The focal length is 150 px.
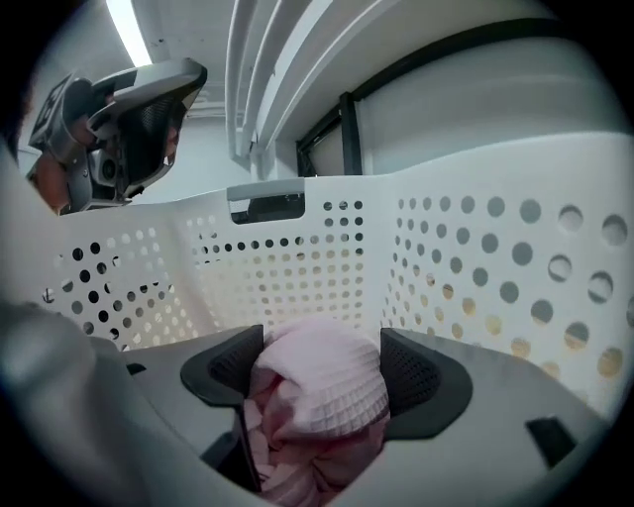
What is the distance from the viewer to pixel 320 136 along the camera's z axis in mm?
1187

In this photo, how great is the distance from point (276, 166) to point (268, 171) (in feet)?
1.422

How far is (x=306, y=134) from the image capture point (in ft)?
4.410

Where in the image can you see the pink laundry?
[322, 391]

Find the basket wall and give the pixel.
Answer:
(298,268)

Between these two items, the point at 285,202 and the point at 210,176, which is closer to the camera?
the point at 285,202

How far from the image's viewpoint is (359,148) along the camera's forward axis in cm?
86.9

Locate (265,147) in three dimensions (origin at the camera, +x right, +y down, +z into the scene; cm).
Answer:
(-77.5, -160.2, 186.8)

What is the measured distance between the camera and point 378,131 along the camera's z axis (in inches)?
29.16

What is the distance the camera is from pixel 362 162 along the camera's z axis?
912 mm

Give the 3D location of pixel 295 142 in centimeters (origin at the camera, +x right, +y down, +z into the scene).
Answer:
(-26.7, -133.6, 151.2)

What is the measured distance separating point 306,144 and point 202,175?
176.2 cm

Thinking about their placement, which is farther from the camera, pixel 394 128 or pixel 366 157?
pixel 366 157

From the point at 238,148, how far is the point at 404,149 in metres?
2.249

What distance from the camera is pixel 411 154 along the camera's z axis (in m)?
0.626

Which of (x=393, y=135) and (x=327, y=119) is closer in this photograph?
(x=393, y=135)

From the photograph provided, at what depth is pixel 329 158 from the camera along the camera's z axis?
4.326 feet

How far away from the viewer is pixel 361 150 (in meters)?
0.898

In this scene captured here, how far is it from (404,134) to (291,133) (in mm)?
1199
